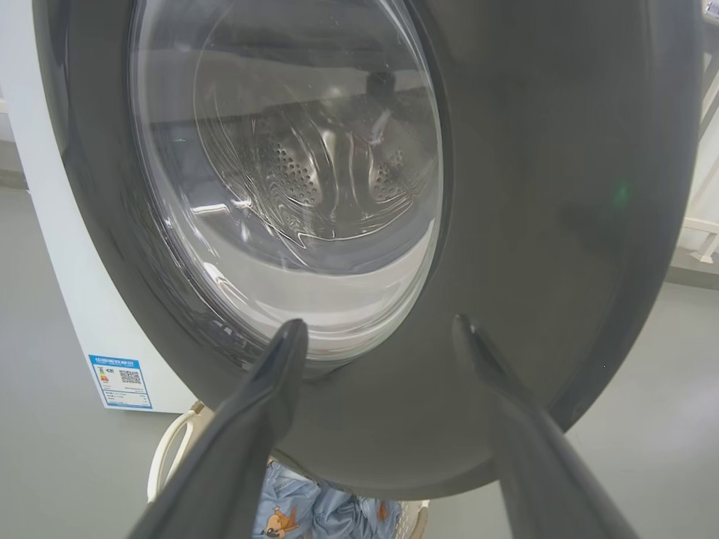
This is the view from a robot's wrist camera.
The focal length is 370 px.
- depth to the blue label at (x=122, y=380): 54.6 cm.
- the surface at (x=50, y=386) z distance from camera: 62.1 cm.
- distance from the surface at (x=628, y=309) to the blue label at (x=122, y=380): 61.5 cm.
